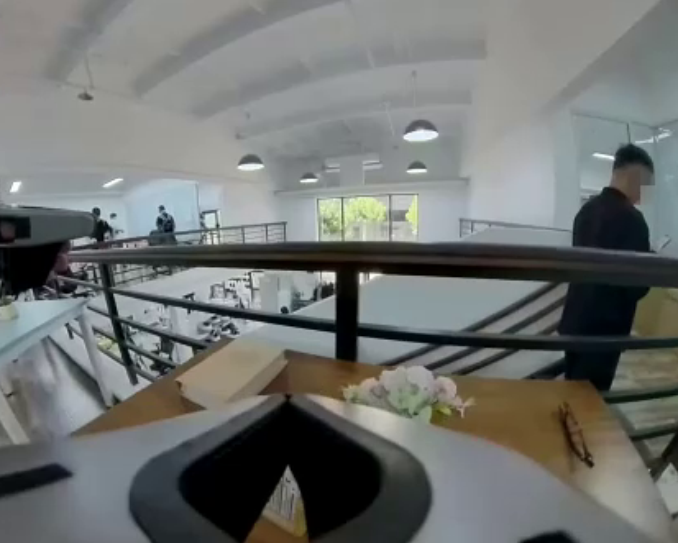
Q: What's the distance from my viewpoint to point (421, 123), in centimeters?
A: About 326.7 cm.
Q: What's the distance from my viewpoint to point (146, 214), in centimeters?
A: About 458.6 cm.
Q: What's the distance from my viewpoint to point (414, 397), in centimeters?
A: About 39.4 cm.
